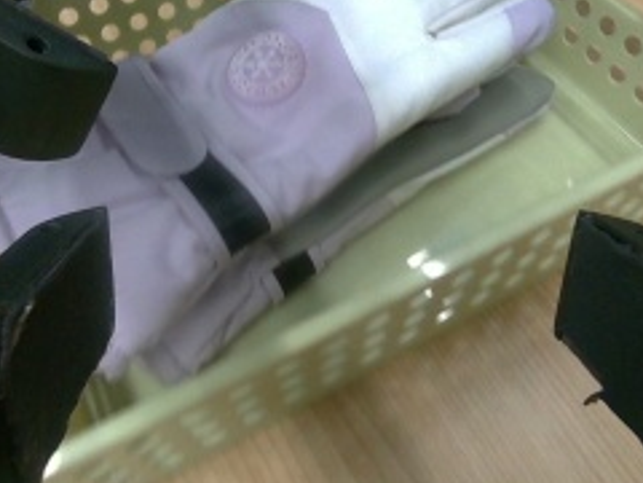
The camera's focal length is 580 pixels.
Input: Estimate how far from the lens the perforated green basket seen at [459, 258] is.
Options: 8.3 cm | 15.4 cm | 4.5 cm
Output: 15.4 cm
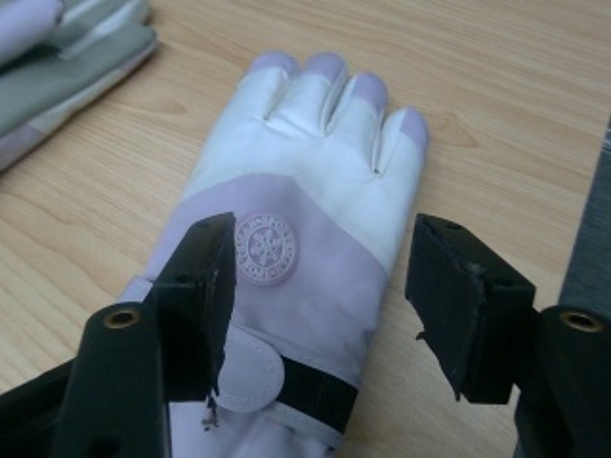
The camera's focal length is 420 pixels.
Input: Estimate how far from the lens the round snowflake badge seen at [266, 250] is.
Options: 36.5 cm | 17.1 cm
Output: 17.1 cm
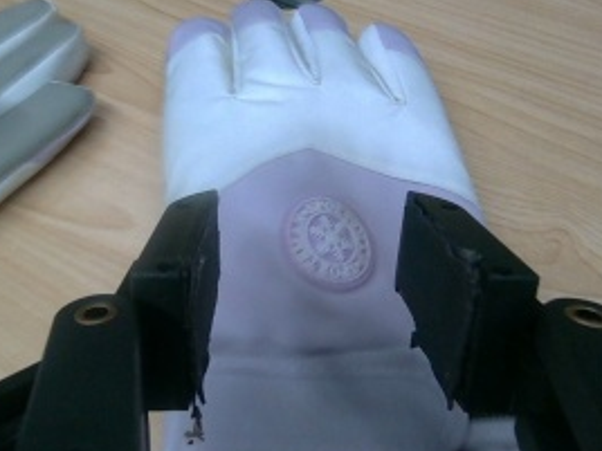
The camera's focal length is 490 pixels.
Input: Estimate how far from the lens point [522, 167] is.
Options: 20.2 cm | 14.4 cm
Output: 20.2 cm
